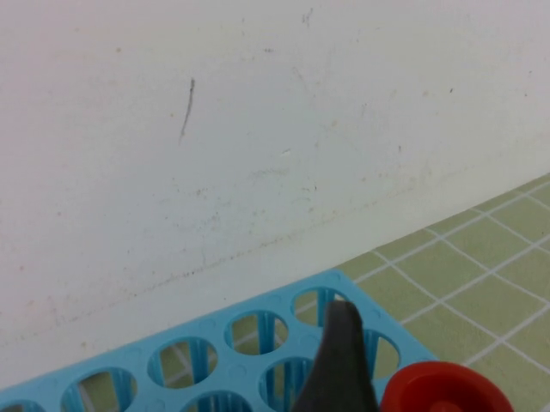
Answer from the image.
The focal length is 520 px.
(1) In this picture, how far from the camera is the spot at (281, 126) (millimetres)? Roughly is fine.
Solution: 281mm.
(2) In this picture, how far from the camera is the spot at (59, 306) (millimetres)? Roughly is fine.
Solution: 254mm.
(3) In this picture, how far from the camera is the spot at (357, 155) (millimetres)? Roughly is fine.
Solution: 323mm.
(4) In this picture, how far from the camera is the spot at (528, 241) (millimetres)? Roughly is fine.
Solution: 374mm.
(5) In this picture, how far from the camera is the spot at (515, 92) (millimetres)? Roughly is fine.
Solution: 380mm.
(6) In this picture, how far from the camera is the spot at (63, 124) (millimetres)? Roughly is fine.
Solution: 218mm.
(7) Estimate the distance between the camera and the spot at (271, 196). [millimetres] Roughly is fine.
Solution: 299mm.
